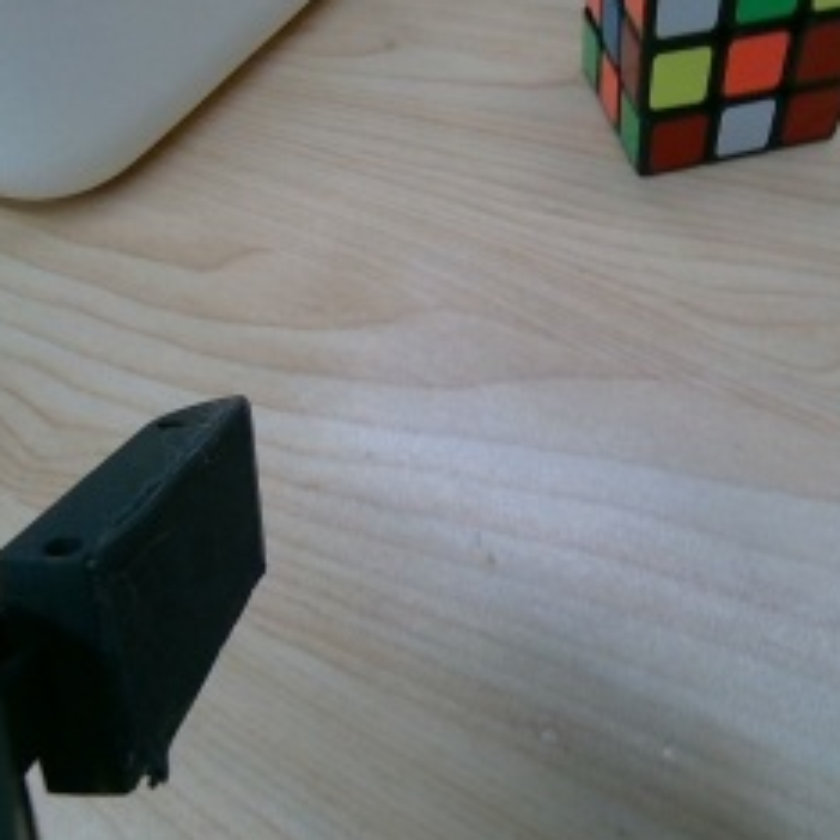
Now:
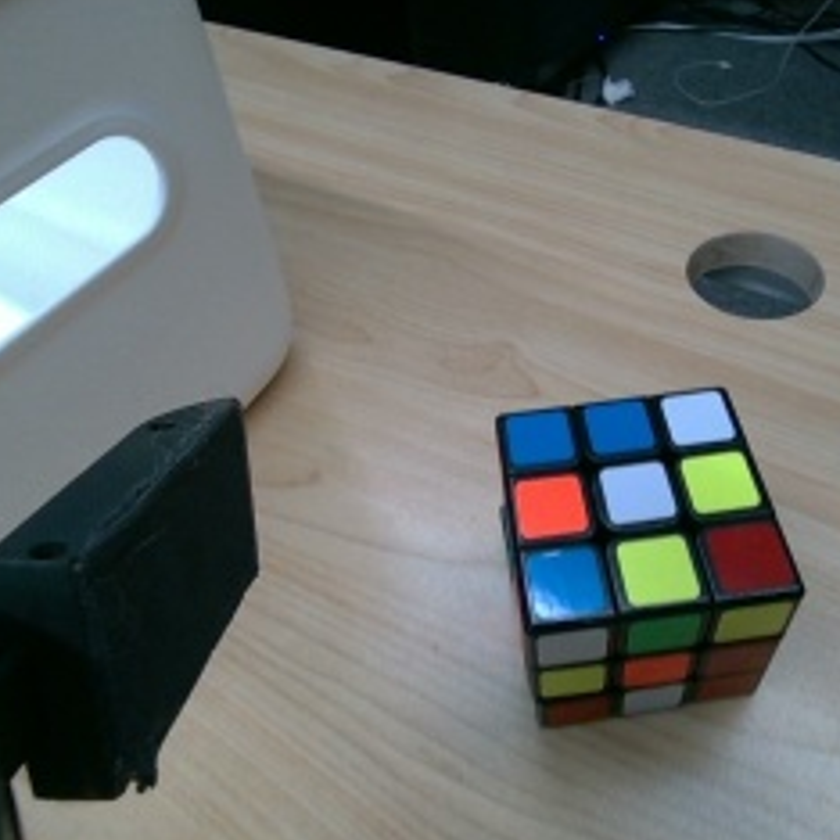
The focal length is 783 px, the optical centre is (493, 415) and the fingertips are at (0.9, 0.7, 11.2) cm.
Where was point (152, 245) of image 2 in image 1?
out of view
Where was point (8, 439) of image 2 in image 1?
out of view
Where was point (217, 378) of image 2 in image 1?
out of view
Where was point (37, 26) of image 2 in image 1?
out of view
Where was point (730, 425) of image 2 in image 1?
out of view
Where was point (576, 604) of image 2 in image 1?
out of view
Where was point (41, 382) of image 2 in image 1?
out of view
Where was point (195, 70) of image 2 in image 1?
out of view
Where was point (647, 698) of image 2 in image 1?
[740, 128]
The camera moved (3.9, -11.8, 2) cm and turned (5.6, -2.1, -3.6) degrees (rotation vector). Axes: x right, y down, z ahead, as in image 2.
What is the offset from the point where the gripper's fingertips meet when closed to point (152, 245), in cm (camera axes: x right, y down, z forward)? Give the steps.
Same point in image 1: out of view, so can't triangulate
Estimated depth ~ 19.2 cm
Right of the camera = (x - centre x) * depth / focal length = (152 - 493) * 19.2 / 783 = -8.4 cm
Down from the camera = (y - centre y) * depth / focal length = (245 - 415) * 19.2 / 783 = -4.2 cm
From the fingertips = (right, down, depth) - fingertips = (-8.4, -4.2, 19.2) - (0.9, 0.7, 11.2) = (-9.3, -4.9, 8.0) cm
Is that point where the fingertips would close? no
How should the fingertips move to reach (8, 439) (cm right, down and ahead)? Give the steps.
Same point in image 1: out of view, so can't triangulate
Estimated depth ~ 17.9 cm
Right of the camera = (x - centre x) * depth / focal length = (8 - 493) * 17.9 / 783 = -11.1 cm
Down from the camera = (y - centre y) * depth / focal length = (439 - 415) * 17.9 / 783 = 0.5 cm
From the fingertips = (right, down, depth) - fingertips = (-11.1, 0.5, 17.9) - (0.9, 0.7, 11.2) = (-12.0, -0.2, 6.7) cm
Is that point where the fingertips would close? no
